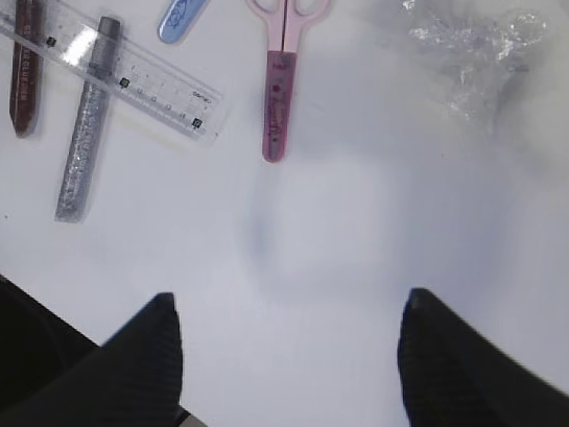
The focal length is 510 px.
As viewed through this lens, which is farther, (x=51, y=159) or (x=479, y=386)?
(x=51, y=159)

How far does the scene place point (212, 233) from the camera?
13.19 inches

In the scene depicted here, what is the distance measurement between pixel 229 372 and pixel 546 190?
23.5 cm

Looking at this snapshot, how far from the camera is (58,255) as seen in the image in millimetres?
341

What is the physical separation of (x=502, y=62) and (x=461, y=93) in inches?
1.23

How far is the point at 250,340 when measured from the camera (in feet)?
1.113

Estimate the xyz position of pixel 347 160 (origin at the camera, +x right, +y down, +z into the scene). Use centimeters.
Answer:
(4.0, -3.4, 32.7)

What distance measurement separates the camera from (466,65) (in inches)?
12.54

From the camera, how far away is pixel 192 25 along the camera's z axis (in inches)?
12.79

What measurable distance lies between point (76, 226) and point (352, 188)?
181 millimetres

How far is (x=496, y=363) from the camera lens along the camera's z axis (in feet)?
0.281

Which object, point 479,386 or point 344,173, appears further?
point 344,173

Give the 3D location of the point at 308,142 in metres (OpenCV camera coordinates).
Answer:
(0.015, -0.046, 0.327)

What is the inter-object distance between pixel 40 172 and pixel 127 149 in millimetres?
59

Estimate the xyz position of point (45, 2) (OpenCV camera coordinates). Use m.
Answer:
(-0.151, -0.134, 0.325)

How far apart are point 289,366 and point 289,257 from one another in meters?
0.072

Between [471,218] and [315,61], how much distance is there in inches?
5.56

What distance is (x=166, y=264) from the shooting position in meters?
0.338

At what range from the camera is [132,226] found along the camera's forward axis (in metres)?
0.337

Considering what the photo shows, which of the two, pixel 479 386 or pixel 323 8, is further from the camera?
pixel 323 8

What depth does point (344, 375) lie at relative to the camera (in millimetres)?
338
